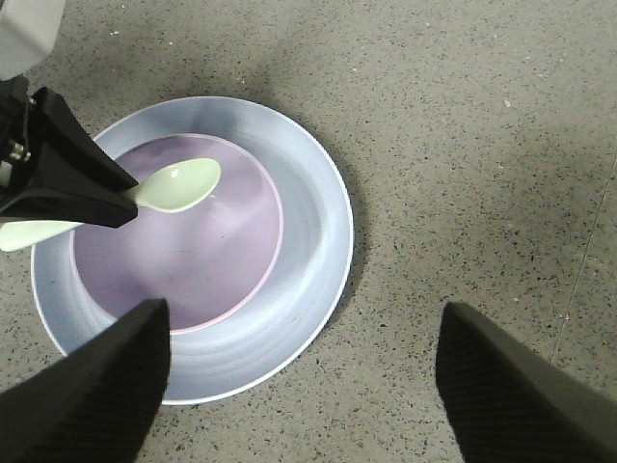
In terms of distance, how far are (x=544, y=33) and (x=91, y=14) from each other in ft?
1.36

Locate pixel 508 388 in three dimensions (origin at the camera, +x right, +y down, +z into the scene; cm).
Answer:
(3.5, 3.1, 8.6)

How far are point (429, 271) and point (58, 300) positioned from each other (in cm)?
25.9

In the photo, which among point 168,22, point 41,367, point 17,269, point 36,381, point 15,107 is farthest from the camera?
point 168,22

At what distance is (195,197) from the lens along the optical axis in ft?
0.92

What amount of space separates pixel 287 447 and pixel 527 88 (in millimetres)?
336

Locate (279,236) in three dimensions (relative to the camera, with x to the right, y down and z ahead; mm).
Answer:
(-18, 13, 297)

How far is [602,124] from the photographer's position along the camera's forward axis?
38.9 centimetres

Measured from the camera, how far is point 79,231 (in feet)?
1.00

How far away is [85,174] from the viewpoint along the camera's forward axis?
0.881ft

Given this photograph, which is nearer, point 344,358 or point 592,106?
point 344,358

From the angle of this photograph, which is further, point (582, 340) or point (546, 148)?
point (546, 148)

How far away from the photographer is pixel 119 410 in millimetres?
89

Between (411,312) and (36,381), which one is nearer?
(36,381)

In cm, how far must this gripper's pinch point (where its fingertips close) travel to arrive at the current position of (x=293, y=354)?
18.7

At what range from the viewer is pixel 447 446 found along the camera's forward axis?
0.991ft

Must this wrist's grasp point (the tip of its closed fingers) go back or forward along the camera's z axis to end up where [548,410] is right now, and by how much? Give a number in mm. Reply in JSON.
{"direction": "back", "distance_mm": 47}

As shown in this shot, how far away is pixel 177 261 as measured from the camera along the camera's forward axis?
0.35 m

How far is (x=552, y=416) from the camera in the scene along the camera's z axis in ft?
0.24

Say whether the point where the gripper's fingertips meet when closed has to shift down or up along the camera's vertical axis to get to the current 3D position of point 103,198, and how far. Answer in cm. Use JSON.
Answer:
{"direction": "up", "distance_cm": 3.9}

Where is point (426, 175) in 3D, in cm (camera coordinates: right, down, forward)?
(9.2, -3.2, 37.7)

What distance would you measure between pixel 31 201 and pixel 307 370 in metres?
0.20

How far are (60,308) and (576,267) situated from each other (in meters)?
0.36

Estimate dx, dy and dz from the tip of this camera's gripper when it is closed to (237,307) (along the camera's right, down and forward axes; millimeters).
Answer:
(-41, 24, 159)

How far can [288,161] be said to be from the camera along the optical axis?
1.210 ft

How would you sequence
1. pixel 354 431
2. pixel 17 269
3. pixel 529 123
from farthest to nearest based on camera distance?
1. pixel 529 123
2. pixel 17 269
3. pixel 354 431

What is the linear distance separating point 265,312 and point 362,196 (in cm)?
11.5
